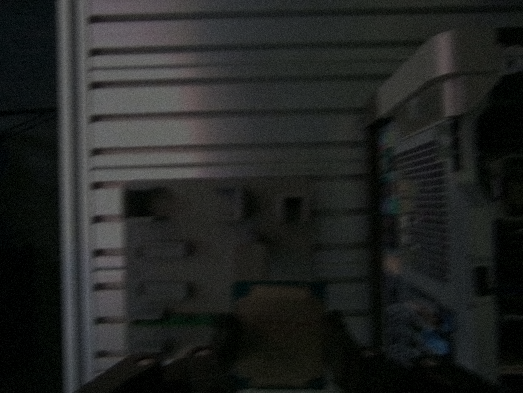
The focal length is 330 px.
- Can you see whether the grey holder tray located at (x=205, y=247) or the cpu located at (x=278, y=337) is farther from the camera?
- The grey holder tray sits farther back.
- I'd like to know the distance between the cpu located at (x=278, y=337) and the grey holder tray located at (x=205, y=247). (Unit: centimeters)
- approx 23.6 centimeters
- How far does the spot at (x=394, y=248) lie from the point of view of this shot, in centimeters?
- The camera is 33.5 centimeters from the spot at (x=394, y=248).
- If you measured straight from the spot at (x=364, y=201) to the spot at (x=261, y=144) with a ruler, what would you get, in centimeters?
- roughly 13.8 centimeters
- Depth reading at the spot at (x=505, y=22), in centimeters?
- 38.6 centimeters, roughly.
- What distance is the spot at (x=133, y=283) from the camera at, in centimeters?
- Depth: 37.4 centimeters.
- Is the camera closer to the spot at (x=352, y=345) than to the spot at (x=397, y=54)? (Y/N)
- Y.
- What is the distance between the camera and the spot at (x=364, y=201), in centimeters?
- Maybe 38.2 centimeters.
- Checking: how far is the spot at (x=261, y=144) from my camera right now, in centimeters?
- 38.4 centimeters.
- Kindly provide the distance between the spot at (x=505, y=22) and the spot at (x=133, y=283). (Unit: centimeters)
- Around 54.0 centimeters, point to point.
